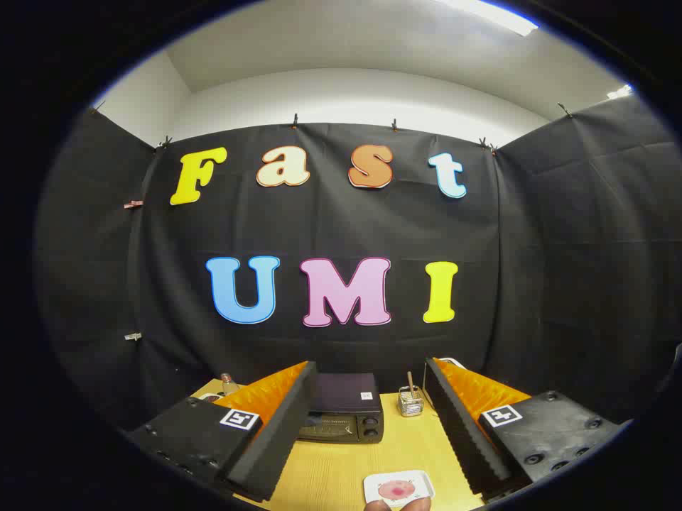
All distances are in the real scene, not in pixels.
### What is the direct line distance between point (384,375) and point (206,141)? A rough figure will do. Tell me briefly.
The distance is about 1538 millimeters.

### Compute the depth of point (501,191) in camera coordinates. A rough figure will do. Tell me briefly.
927 millimeters, roughly.

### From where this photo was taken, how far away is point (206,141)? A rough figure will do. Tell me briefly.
Roughly 870 millimeters.

